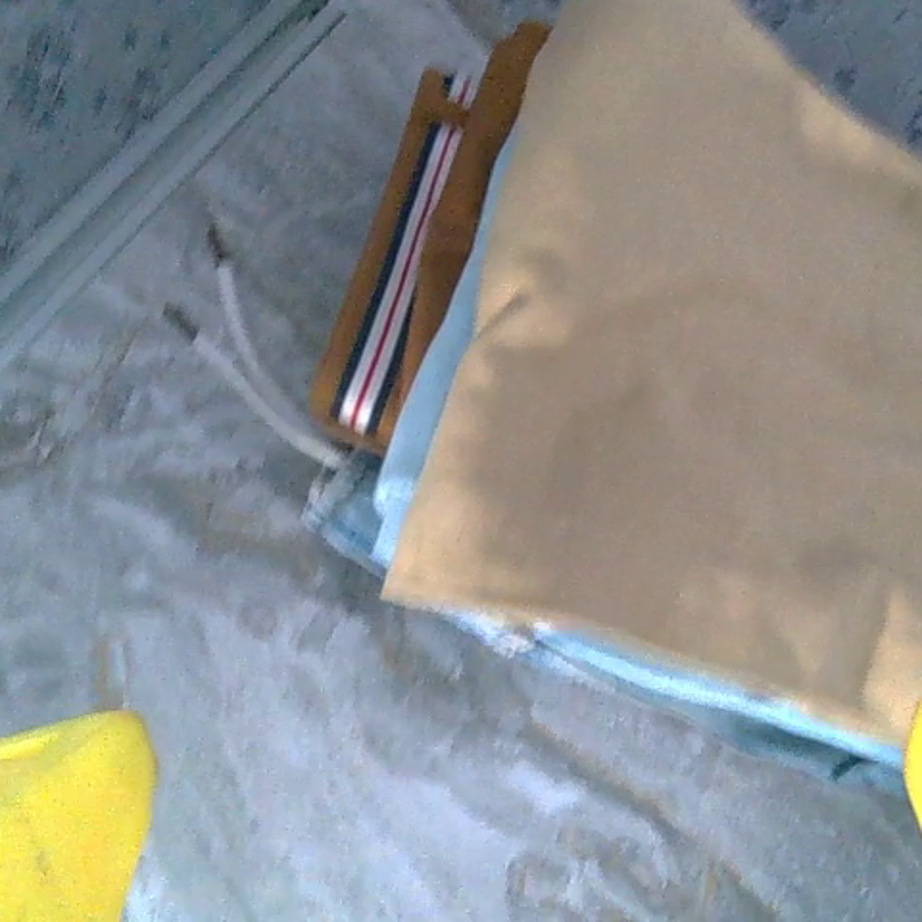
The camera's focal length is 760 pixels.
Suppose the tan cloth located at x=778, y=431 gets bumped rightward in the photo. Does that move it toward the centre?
no
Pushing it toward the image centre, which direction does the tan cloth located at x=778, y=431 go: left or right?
left
